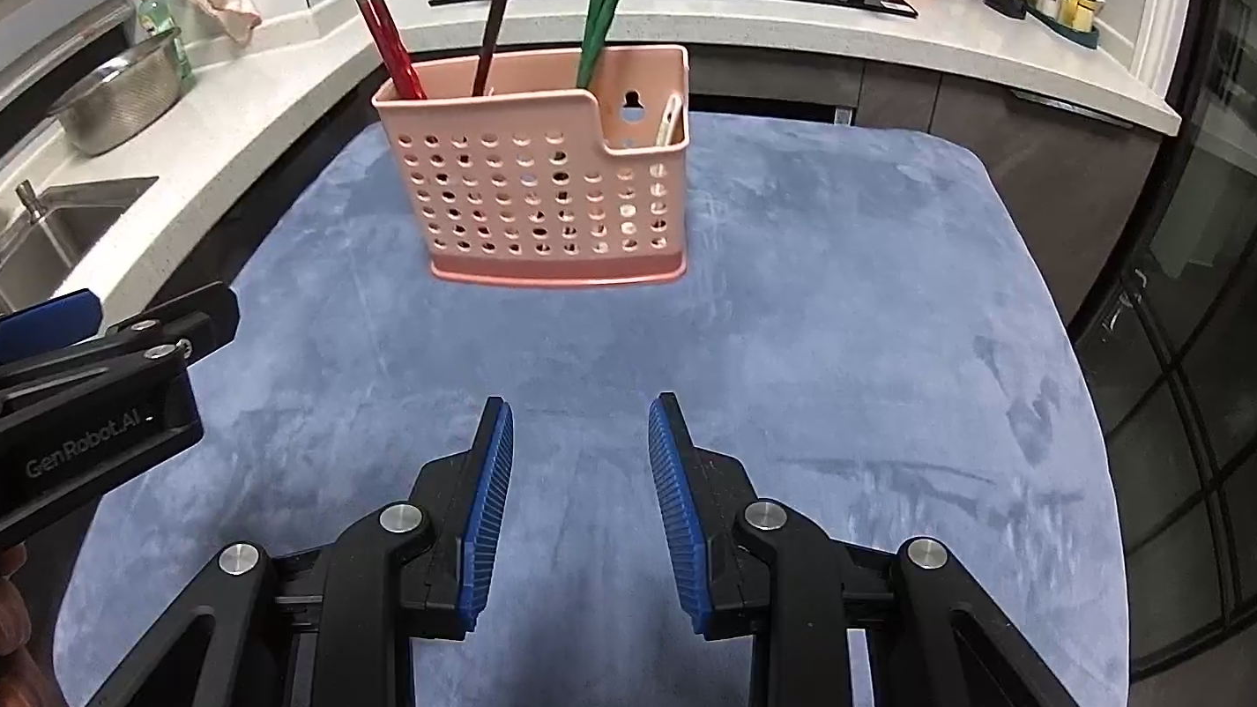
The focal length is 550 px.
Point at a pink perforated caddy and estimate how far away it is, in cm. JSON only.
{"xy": [550, 190], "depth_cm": 32.1}
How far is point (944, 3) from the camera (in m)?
0.707
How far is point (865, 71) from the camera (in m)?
0.620
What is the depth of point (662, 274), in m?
0.369
